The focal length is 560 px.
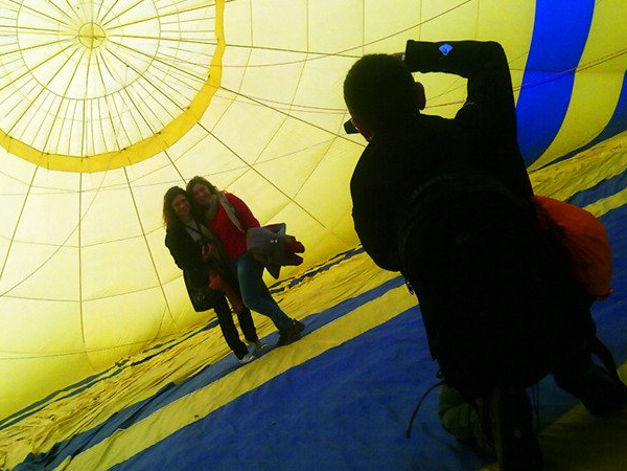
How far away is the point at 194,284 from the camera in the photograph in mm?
3276

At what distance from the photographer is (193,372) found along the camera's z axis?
143 inches

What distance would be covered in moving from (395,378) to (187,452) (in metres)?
0.93

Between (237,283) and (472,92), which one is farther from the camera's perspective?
(237,283)

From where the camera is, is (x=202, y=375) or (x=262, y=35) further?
(x=262, y=35)

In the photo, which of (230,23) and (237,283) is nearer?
(237,283)

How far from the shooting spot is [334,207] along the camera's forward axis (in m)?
4.94

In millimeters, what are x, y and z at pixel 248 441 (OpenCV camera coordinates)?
(-257, 804, 2159)

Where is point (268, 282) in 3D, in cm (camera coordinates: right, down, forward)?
(-43, 44, 527)

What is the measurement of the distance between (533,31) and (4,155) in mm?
4210

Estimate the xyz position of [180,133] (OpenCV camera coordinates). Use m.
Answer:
(-1.06, -0.81, 4.42)

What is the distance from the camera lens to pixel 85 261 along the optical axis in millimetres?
4416

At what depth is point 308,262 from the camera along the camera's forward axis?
5190 millimetres

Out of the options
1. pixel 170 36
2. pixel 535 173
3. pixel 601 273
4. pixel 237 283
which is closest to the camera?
pixel 601 273

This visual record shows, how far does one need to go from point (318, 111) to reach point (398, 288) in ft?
5.87

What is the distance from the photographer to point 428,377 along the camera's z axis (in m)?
2.01

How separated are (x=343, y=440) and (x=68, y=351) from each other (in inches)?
138

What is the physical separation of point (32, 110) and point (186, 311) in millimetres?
2081

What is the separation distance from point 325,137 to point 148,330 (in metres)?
2.27

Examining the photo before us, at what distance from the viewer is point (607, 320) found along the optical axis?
6.33ft

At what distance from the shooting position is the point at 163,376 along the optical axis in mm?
3793

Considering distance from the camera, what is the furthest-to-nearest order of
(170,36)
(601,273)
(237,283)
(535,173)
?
(535,173)
(170,36)
(237,283)
(601,273)

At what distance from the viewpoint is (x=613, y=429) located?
4.27 ft
